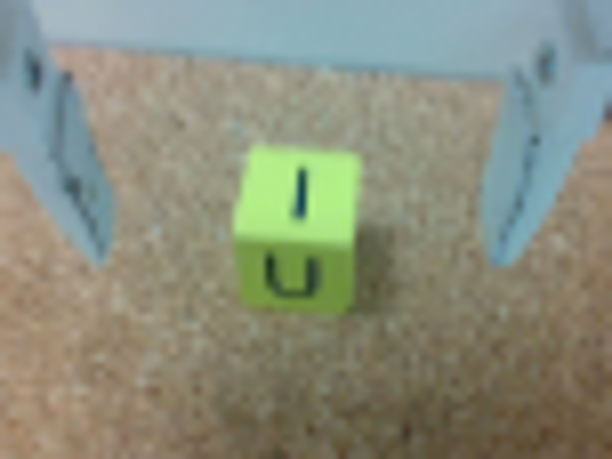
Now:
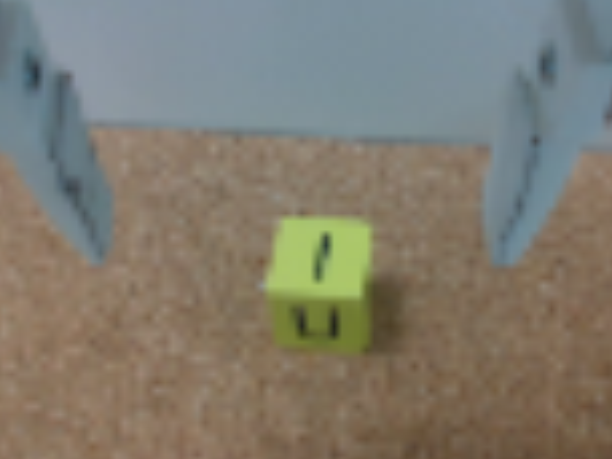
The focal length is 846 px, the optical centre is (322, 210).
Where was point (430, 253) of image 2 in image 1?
[423, 200]
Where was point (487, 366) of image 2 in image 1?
[492, 331]
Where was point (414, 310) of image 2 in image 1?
[406, 263]
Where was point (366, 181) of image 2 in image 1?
[347, 114]
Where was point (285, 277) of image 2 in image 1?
[256, 221]
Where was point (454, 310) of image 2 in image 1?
[453, 265]
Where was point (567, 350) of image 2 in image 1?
[585, 313]
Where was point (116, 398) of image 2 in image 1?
[45, 365]
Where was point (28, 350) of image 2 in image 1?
out of view
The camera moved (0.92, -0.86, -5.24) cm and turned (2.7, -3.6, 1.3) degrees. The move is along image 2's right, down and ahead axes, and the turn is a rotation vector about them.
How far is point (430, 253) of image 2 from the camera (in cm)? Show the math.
Match in image 1: (423, 200)
Lens distortion: small
Without the rotation = (423, 200) rotated by (-2.7, 3.6, -1.3) degrees = (478, 237)
Parallax in x = 478 - 430 = 48 px
Pixels from centre = 478 - 322 = 156 px
Depth = (focal length * move right - pixels from centre * move ahead) / parallax = (846 * 0.92 - 156 * (-5.24)) / 48 = (778.32 - (-817.44)) / 48 = 1595.76 / 48 = 33.2 cm
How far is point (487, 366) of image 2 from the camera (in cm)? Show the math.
Match in image 1: (492, 331)
Lens distortion: small
Without the rotation = (492, 331) rotated by (-2.7, 3.6, -1.3) degrees = (553, 370)
Parallax in x = 553 - 487 = 66 px
Pixels from centre = 553 - 322 = 231 px
Depth = (focal length * move right - pixels from centre * move ahead) / parallax = (846 * 0.92 - 231 * (-5.24)) / 66 = (778.32 - (-1210.44)) / 66 = 1988.76 / 66 = 30.1 cm
